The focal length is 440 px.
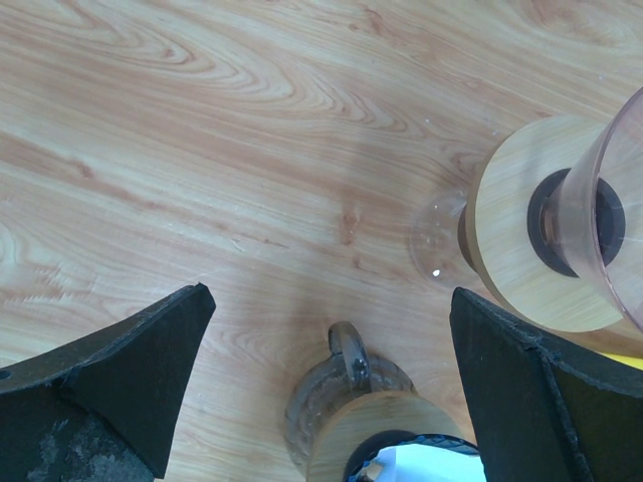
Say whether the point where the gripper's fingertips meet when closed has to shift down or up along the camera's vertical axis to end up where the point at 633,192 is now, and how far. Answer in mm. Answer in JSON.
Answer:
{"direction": "up", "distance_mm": 46}

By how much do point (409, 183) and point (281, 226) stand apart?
116mm

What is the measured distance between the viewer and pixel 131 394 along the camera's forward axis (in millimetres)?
96

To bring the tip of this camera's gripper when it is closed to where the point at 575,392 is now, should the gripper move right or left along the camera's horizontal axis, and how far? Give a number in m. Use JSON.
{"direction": "right", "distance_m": 0.043}

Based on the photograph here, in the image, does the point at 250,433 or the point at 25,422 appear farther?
the point at 250,433

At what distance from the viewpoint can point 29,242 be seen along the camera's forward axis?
0.327m

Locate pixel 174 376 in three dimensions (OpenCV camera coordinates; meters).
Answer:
(-0.041, 0.038, 0.122)

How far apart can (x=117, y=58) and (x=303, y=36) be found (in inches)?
5.95

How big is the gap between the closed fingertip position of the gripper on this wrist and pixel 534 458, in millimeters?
79

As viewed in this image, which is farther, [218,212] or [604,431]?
[218,212]

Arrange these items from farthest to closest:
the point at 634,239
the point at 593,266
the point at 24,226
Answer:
1. the point at 24,226
2. the point at 634,239
3. the point at 593,266

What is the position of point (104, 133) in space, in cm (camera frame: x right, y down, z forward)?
(-16.8, -8.4, 34.0)

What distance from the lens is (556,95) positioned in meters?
0.399

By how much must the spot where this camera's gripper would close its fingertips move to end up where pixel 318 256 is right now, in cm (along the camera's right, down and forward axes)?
(-0.3, -0.6, 20.9)

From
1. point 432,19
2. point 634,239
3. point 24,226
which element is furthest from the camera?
point 432,19

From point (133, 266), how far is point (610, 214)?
32.4 centimetres

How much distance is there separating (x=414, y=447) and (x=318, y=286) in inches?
7.55

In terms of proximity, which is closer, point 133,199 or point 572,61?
point 133,199

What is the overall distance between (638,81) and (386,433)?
1.354 feet

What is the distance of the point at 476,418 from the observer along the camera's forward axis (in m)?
0.122

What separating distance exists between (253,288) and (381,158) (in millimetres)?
153

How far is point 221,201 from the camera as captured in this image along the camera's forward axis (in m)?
0.350

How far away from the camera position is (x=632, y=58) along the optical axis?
1.354ft

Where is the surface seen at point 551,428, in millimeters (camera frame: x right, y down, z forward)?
(44, 36, 82)

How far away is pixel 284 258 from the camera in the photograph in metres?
0.354

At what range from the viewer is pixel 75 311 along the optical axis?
1.080 feet

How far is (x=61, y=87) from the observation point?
0.337 meters
